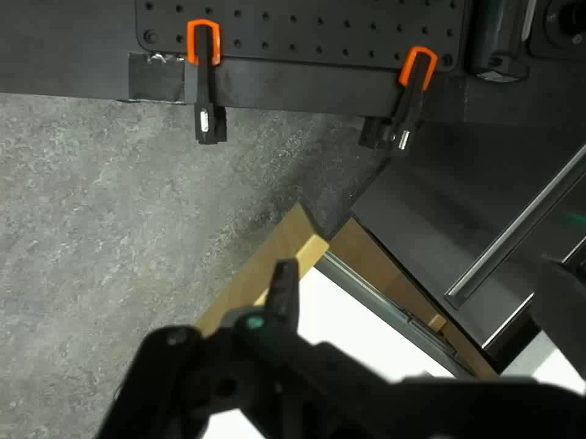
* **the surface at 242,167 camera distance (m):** 1.196
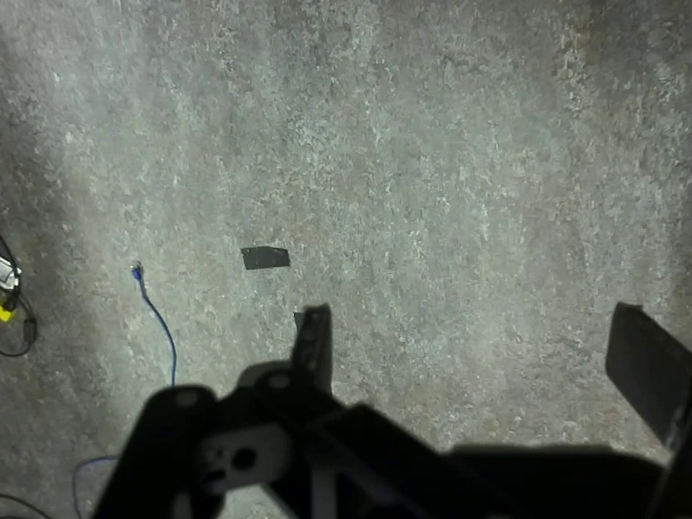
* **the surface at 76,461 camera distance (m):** 1.463
